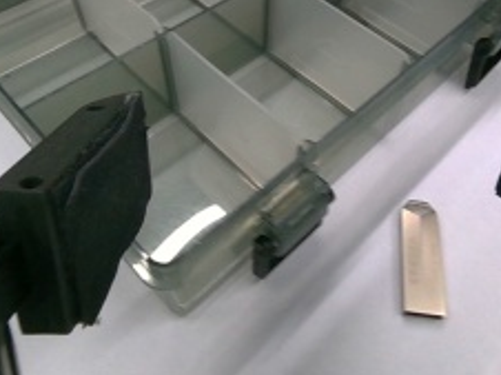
Is the breadth of the strip at [424, 260] smaller than 3 cm?
A: No
B: Yes
B
length the strip at [424, 260] please
A: 1.9 cm
B: 7.1 cm
C: 13.7 cm
D: 3.7 cm
D
Could you estimate how far the strip at [424, 260] is from the camera?
A: 3.7 cm
B: 9.6 cm
C: 15.4 cm
D: 6.0 cm
C
